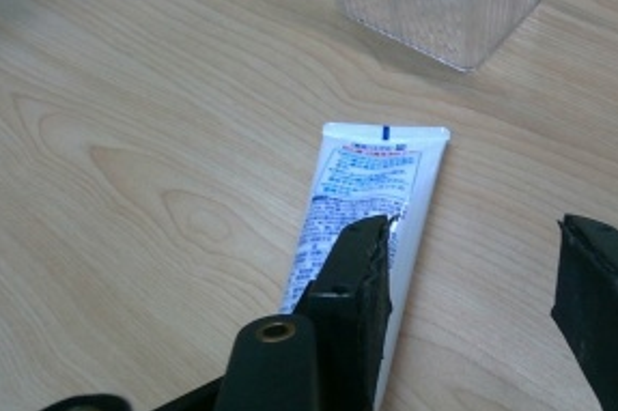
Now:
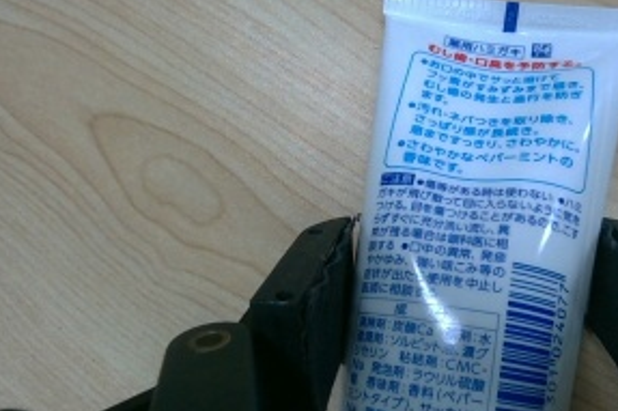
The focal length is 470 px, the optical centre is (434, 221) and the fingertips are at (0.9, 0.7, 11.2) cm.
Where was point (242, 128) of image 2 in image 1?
[245, 193]
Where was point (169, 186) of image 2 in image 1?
[202, 223]
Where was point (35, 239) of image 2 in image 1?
[123, 254]
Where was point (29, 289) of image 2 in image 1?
[114, 280]
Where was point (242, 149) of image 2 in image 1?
[244, 203]
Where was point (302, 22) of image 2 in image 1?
[281, 142]
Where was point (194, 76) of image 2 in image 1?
[222, 170]
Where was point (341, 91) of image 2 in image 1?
[298, 173]
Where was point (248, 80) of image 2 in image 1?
[251, 171]
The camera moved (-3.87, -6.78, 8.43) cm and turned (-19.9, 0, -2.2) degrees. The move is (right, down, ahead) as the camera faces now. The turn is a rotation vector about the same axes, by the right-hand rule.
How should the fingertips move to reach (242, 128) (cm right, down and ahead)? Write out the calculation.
Same point in image 1: (245, 193)
Lens distortion: small
With the camera's turn undone = (245, 193) rotated by (19.9, 0, 2.2) degrees = (233, 10)
Shift in y = 10 - 128 = -118 px
Pixels from centre = 10 - 221 = -211 px
Depth = (focal length · move down - pixels from centre · move ahead) / shift = (470 · (-6.78) - (-211) · 8.43) / (-118) = (-3186.6 - (-1778.73)) / (-118) = -1407.87 / (-118) = 11.9 cm
Right of the camera = (x - centre x) · depth / focal length = (242 - 434) · 11.9 / 470 = -4.9 cm
Down from the camera = (y - centre y) · depth / focal length = (128 - 221) · 11.9 / 470 = -2.4 cm
From the fingertips = (right, down, depth) - fingertips = (-4.9, -2.4, 11.9) - (0.9, 0.7, 11.2) = (-5.8, -3.1, 0.7) cm
Would closing now pinch that exact spot? no
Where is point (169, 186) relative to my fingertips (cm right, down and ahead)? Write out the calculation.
Same point in image 1: (202, 223)
Lens distortion: small
With the camera's turn undone = (202, 223) rotated by (19.9, 0, 2.2) degrees = (190, 43)
Shift in y = 43 - 186 = -143 px
Pixels from centre = 43 - 221 = -178 px
Depth = (focal length · move down - pixels from centre · move ahead) / shift = (470 · (-6.78) - (-178) · 8.43) / (-143) = (-3186.6 - (-1500.54)) / (-143) = -1686.06 / (-143) = 11.8 cm
Right of the camera = (x - centre x) · depth / focal length = (169 - 434) · 11.8 / 470 = -6.7 cm
Down from the camera = (y - centre y) · depth / focal length = (186 - 221) · 11.8 / 470 = -0.9 cm
From the fingertips = (right, down, depth) - fingertips = (-6.7, -0.9, 11.8) - (0.9, 0.7, 11.2) = (-7.6, -1.6, 0.6) cm
Would closing now pinch that exact spot? no
